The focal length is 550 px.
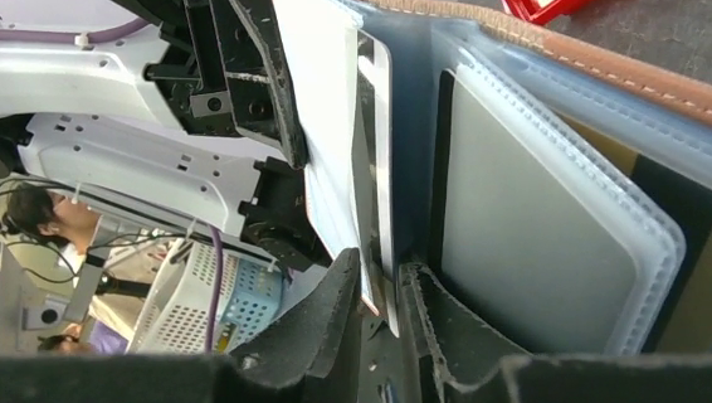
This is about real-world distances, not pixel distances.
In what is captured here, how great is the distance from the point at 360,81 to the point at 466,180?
3.1cm

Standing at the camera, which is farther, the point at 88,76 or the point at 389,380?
the point at 389,380

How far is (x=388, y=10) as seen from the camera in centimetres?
10.5

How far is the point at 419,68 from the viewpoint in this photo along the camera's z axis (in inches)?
4.06

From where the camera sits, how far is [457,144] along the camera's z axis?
100 mm

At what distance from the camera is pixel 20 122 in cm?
45.7

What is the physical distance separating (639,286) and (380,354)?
422 mm

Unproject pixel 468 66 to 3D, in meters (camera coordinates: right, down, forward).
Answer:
(0.019, -0.023, 0.092)

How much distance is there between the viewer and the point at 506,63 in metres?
0.09

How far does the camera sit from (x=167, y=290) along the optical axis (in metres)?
1.05

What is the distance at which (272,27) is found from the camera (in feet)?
0.59

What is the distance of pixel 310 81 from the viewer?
0.468 ft

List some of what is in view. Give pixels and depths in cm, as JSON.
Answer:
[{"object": "pale blue-grey card", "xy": [540, 233], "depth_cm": 8.5}, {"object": "thin pale credit card", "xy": [383, 145], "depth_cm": 11.1}]

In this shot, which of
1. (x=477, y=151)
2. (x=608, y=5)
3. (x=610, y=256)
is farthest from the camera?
(x=608, y=5)

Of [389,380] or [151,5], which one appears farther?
[389,380]

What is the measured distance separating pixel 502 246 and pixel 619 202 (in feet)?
0.09

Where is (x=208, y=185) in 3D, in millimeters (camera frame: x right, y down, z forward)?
(-131, -14, 492)

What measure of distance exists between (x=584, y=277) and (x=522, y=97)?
0.094 feet
